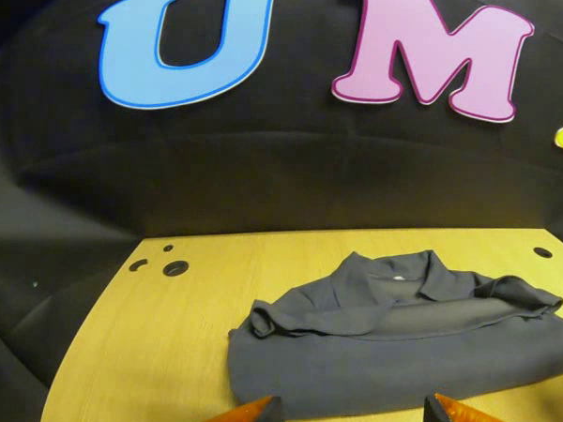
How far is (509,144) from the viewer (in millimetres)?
478

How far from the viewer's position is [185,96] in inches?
17.64

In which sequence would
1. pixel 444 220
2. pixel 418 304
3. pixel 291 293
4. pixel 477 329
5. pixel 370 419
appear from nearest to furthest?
pixel 370 419
pixel 477 329
pixel 418 304
pixel 291 293
pixel 444 220

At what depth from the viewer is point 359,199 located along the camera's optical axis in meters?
0.595

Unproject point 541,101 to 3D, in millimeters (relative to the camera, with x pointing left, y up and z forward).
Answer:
(-486, 297, 403)

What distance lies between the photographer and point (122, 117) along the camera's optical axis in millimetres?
464

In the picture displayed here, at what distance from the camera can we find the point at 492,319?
1.078 feet

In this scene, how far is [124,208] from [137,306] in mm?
250

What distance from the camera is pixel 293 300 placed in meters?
0.439

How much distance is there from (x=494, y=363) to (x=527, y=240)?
0.503 metres

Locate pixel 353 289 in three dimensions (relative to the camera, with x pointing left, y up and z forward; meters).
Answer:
(-0.114, -0.142, 0.457)

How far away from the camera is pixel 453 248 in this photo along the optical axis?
1.824ft

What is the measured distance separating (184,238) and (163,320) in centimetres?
27.0

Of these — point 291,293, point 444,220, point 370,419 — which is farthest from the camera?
point 444,220

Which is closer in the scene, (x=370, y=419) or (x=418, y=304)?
(x=370, y=419)

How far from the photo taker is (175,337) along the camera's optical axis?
39.0cm

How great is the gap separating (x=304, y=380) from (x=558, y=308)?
43.8 centimetres

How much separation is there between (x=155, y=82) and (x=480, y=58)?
1.770ft

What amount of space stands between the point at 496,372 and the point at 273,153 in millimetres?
520

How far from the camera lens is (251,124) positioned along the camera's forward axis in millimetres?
492

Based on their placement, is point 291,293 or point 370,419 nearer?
point 370,419

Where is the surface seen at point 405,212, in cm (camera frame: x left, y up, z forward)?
(-26.6, 0.3, 61.1)
